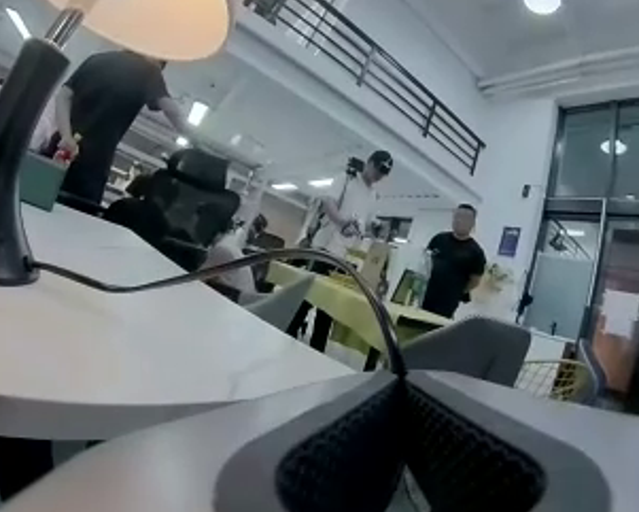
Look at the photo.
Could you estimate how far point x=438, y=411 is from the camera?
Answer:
89 millimeters
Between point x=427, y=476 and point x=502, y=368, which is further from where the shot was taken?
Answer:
point x=502, y=368
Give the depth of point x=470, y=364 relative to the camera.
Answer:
900 millimeters
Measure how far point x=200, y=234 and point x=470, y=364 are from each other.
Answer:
1393 millimeters
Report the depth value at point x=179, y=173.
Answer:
1647 millimeters
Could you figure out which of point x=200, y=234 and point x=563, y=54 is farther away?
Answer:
point x=563, y=54
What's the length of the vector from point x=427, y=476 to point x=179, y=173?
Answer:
1807 millimeters
